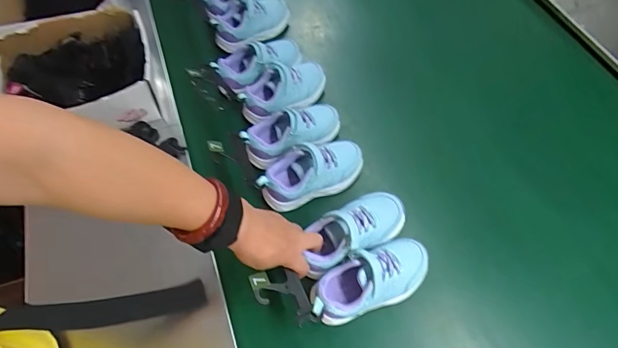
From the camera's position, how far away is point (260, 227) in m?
0.428

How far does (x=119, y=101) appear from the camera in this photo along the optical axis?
1.924ft

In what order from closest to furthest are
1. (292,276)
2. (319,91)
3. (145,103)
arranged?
(292,276), (145,103), (319,91)

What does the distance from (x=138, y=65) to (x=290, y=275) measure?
0.389 m

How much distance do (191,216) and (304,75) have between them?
0.402m

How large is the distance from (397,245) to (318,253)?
0.109 metres

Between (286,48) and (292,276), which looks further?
(286,48)

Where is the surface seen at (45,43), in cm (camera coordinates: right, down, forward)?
(-43.3, -21.5, 63.2)

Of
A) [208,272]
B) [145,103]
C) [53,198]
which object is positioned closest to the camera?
[53,198]

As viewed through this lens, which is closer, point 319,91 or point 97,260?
point 97,260

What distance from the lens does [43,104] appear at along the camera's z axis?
10.67 inches

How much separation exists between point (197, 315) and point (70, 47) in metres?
0.465

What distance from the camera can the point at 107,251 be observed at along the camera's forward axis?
1.645 ft

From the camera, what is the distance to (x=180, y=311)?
50.3 centimetres

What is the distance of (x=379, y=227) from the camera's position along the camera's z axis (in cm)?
51.4

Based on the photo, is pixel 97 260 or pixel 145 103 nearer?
pixel 97 260

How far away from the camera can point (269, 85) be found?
0.643 metres

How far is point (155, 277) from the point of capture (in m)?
0.521

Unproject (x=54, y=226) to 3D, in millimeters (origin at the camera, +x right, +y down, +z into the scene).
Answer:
(-319, 66, 482)

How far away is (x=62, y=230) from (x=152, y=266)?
11.9 centimetres

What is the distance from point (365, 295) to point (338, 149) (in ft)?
0.741

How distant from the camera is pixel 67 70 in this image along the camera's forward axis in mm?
627

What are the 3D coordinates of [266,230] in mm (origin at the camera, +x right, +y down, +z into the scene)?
(-48, 64, 435)
